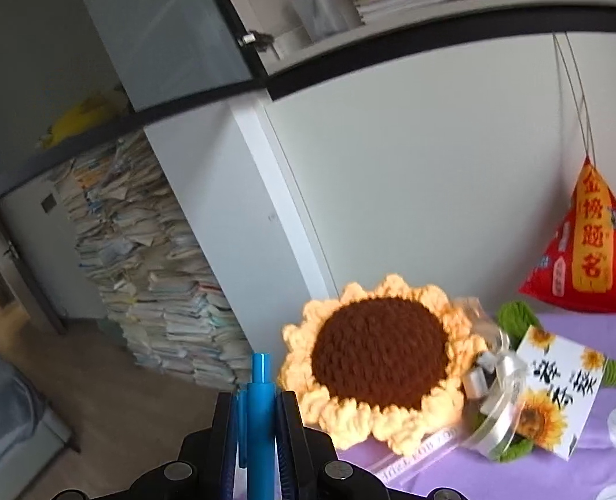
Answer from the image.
### So how far away from us is point (446, 140) in this picture? A rough figure will do.
It's roughly 20 in from the lens.

### So how far away from us is point (57, 363) in this picture? A rough figure will do.
It's roughly 78 in from the lens.

### So how far away from us is point (315, 46) in this picture? A rough figure will do.
It's roughly 21 in from the lens.

### So how far away from us is point (475, 118) in this picture? A rough figure will do.
It's roughly 18 in from the lens.

### So how far away from us is point (76, 481) in this picture? A rough figure will do.
It's roughly 36 in from the lens.

### So how far away from us is point (55, 344) in this picture? A rough figure will do.
It's roughly 92 in from the lens.

### What distance is point (476, 467) from the camera at? A rough figure will do.
Roughly 9 in.

### I want to know how far point (76, 481) is from point (476, 467). A rough figure will do.
They're about 54 in apart.

